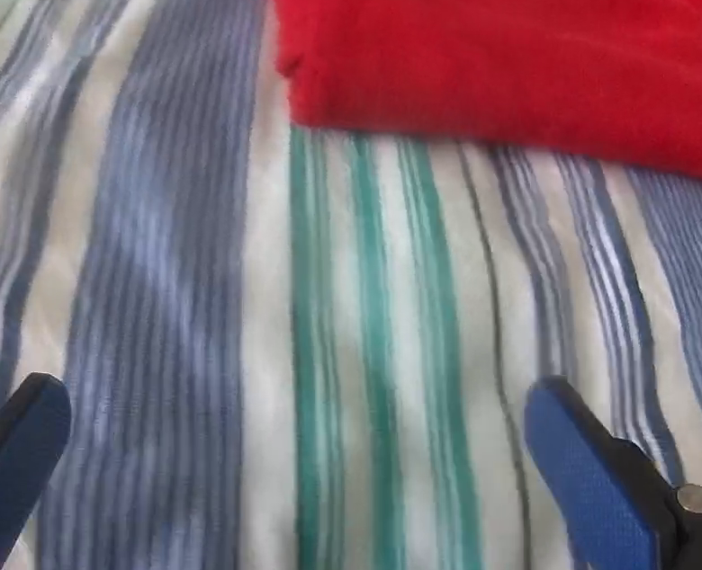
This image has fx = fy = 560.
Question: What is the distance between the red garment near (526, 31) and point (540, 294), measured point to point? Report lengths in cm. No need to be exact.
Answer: 11 cm

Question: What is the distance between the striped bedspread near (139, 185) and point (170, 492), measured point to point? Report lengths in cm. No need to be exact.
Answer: 10 cm

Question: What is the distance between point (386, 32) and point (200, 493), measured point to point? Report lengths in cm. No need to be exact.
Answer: 17 cm

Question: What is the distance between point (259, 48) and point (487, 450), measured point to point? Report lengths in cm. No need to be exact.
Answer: 17 cm

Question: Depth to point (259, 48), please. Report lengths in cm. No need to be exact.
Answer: 21 cm

